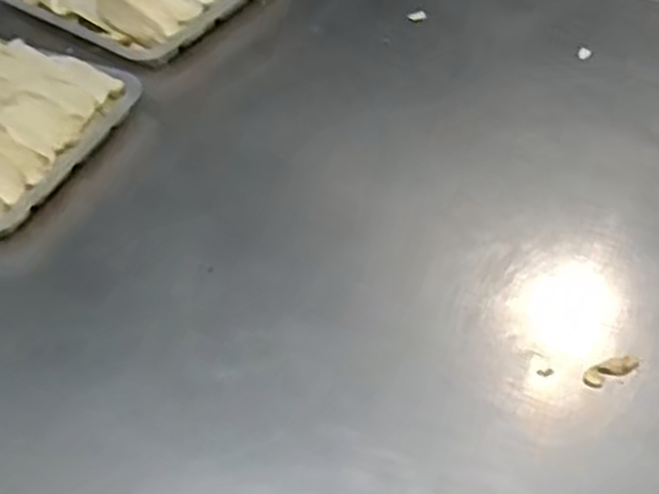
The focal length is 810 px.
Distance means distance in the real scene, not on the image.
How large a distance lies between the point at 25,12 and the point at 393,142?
0.290 meters

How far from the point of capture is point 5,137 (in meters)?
0.516

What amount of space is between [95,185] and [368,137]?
0.519ft

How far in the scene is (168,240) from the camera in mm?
466

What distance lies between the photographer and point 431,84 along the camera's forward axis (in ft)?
1.693

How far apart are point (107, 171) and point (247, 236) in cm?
10.1

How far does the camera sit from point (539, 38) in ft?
1.719

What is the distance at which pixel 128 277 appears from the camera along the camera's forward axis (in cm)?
45.7

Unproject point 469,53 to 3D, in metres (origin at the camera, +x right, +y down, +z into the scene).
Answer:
(0.093, -0.129, 0.528)

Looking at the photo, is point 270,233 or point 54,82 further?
point 54,82

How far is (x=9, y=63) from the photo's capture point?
558 millimetres

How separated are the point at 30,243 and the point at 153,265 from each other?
0.075 metres

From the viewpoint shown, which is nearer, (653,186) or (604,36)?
(653,186)

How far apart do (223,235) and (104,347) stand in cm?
8.2

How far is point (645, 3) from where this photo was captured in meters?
0.519

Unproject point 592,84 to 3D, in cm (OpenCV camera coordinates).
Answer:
(16.8, -10.4, 49.8)

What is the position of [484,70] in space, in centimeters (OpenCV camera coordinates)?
(10.1, -11.5, 51.7)

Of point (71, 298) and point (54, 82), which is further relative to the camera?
point (54, 82)

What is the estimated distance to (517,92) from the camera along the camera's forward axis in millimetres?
505

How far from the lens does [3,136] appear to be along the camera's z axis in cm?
51.6

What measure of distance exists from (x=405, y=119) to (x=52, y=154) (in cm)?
20.4
